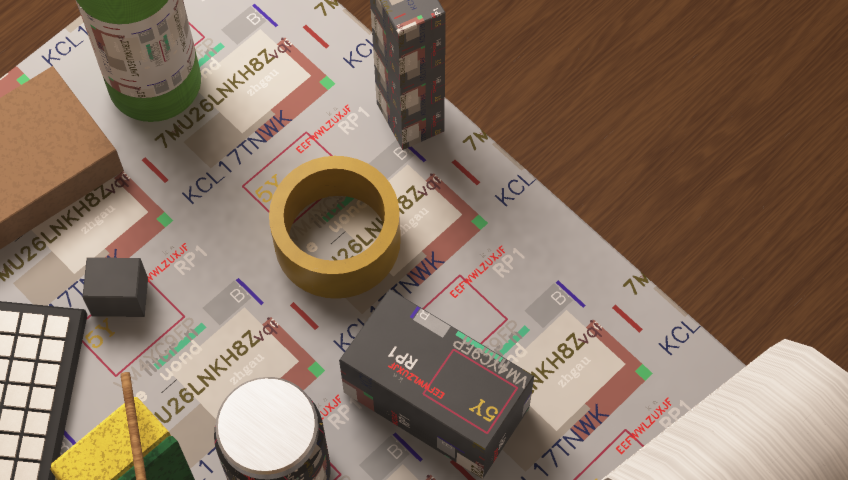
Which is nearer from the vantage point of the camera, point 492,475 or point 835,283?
point 492,475

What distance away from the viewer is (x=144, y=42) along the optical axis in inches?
50.54

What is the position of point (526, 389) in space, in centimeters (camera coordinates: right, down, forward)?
(7.2, 10.5, 122.9)

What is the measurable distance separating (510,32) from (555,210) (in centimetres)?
118.3

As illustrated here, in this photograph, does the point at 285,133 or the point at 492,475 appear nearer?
the point at 492,475

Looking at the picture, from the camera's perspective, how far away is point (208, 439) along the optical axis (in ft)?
4.216

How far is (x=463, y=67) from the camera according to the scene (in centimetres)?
248.7

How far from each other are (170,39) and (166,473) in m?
0.473

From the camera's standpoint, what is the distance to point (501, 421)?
1214 mm

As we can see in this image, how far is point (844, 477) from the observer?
0.822 metres

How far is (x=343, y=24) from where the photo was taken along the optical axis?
1429 mm

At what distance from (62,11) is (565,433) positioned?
147.1 centimetres

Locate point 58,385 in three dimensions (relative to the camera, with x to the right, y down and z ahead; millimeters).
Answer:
(-270, 108, 1288)

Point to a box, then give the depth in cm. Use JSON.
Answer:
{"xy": [410, 67], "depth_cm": 126.8}

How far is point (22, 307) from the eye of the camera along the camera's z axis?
1.314m

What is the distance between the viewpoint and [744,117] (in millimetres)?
2452

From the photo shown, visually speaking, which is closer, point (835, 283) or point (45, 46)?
point (45, 46)

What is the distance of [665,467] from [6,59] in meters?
1.850
